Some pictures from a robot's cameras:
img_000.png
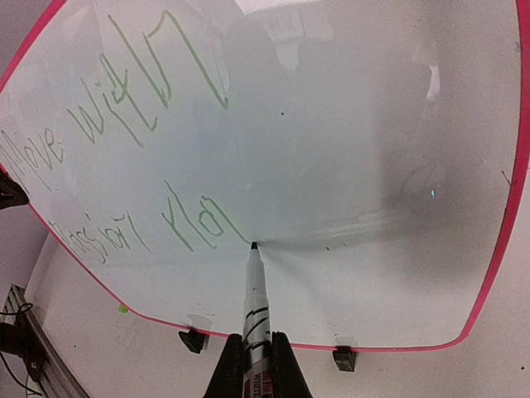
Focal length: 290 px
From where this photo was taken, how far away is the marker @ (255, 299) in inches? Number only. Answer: 4.1
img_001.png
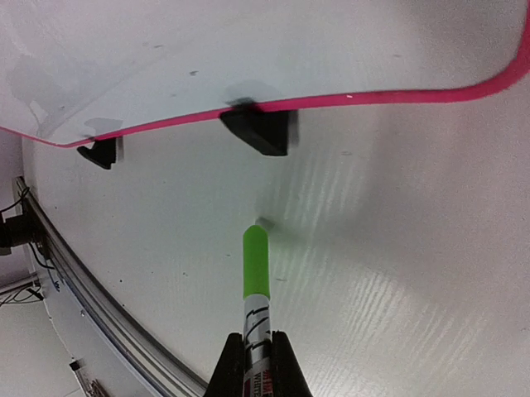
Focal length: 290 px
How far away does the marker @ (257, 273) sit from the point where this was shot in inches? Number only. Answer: 4.6
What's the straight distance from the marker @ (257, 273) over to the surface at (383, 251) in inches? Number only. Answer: 2.2
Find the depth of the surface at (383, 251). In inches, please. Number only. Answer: 4.5
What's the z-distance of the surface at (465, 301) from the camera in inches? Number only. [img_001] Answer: 3.8
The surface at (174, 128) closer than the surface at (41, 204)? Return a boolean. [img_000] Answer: True
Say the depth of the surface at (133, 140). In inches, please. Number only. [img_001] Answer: 8.1
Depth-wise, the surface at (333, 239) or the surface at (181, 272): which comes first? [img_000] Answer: surface at (333, 239)
